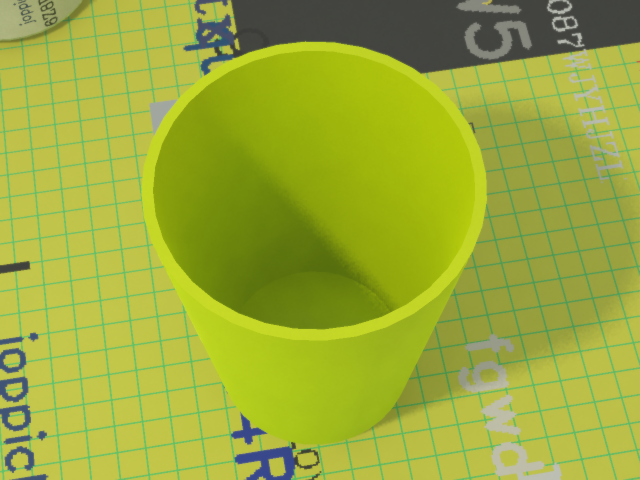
camera-to-cup at <314, 228> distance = 45.6 centimetres
the spot at <450, 91> camera distance = 51.5 centimetres
the spot at <99, 292> distance from viewpoint = 47.7 centimetres
lens-to-spot at <360, 259> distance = 46.3 centimetres
lens-to-spot at <260, 226> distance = 44.7 centimetres
